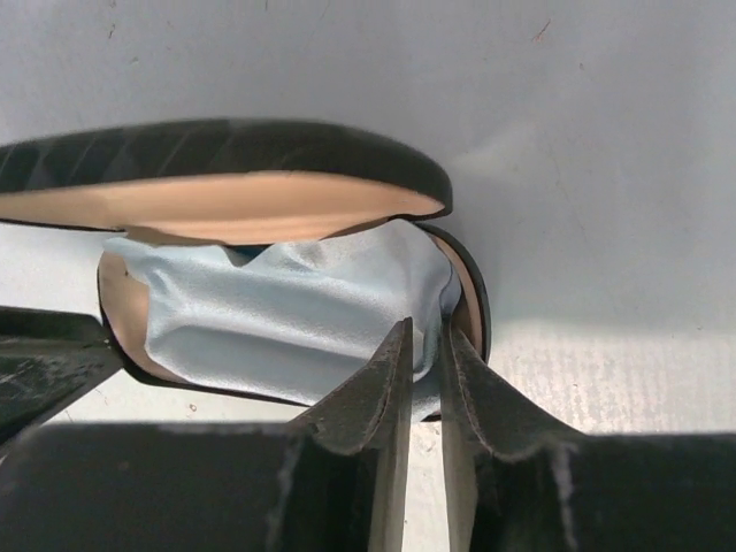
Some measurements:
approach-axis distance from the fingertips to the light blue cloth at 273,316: 0.019 m
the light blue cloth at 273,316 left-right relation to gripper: left
